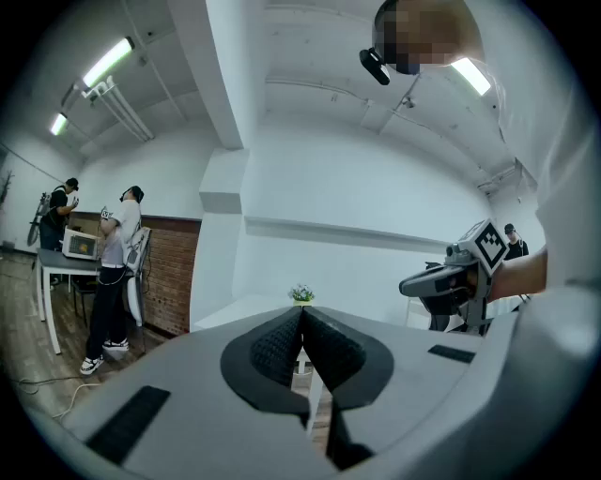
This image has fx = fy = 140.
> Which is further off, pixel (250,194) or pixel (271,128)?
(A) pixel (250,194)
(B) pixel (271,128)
B
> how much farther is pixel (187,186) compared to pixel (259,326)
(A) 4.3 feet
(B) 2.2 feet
A
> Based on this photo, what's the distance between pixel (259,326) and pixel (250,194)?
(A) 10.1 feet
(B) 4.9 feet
B
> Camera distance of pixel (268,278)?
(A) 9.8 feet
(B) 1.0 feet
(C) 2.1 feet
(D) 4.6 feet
D
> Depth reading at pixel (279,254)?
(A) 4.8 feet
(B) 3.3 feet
A
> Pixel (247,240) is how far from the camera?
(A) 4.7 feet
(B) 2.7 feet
A
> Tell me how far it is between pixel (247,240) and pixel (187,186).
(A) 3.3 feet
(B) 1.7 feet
A
